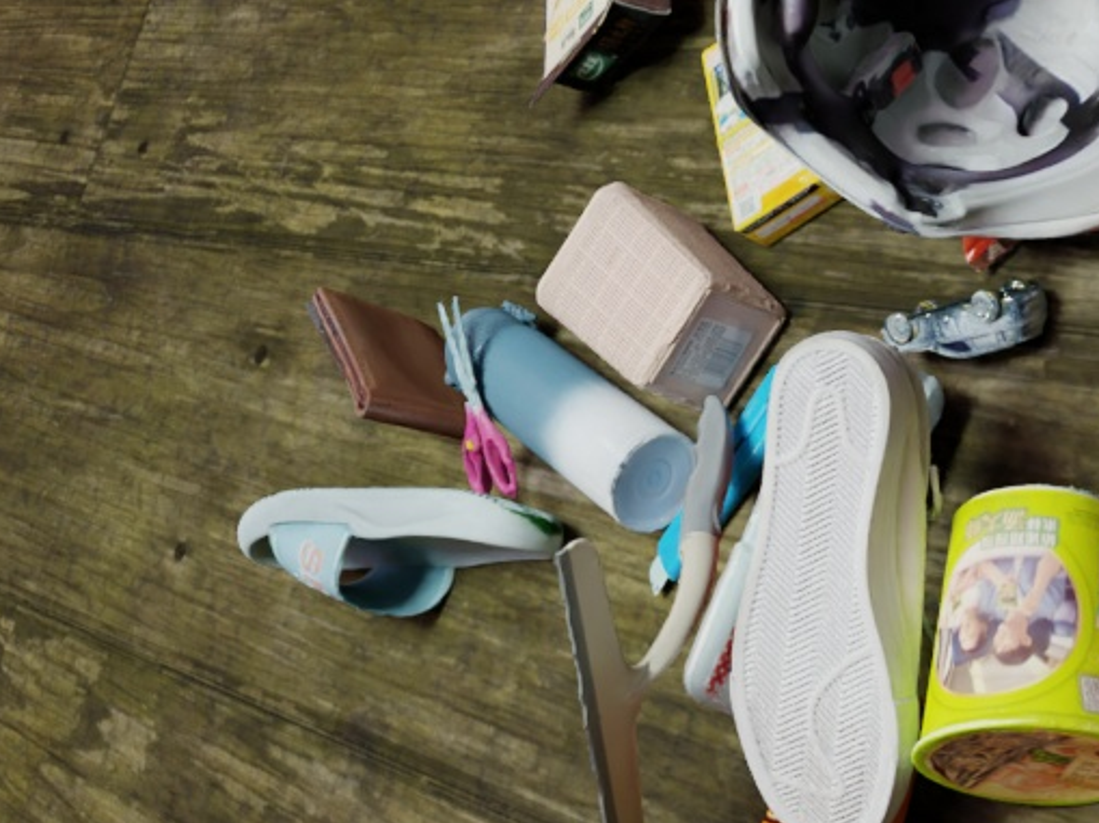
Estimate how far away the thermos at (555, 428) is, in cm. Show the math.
Edges: (444, 312), (682, 503)
Real size across the line of sight ≈ 18.7 cm
Size in pixels = √((682 − 444)² + (503 − 312)²) = 305 px
Focal length ≈ 1980 px
Distance from the camera = focal length × real size / size in pixels = 1980 × 18.7 / 305 = 121.4 cm
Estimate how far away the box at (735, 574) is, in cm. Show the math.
Edges: (926, 371), (688, 697)
Real size across the line of sight ≈ 21.0 cm
Size in pixels = √((926 − 688)² + (697 − 371)²) = 404 px
Distance from the camera = focal length × real size / size in pixels = 1980 × 21.0 / 404 = 102.9 cm
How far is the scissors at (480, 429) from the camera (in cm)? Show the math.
Edges: (441, 301), (508, 500)
Real size across the line of sight ≈ 12.9 cm
Size in pixels = √((508 − 441)² + (500 − 301)²) = 210 px
Distance from the camera = focal length × real size / size in pixels = 1980 × 12.9 / 210 = 121.6 cm
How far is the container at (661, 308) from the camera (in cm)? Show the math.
Edges: (566, 236), (755, 365)
Real size across the line of sight ≈ 13.5 cm
Size in pixels = √((755 − 566)² + (365 − 236)²) = 229 px
Distance from the camera = focal length × real size / size in pixels = 1980 × 13.5 / 229 = 116.7 cm
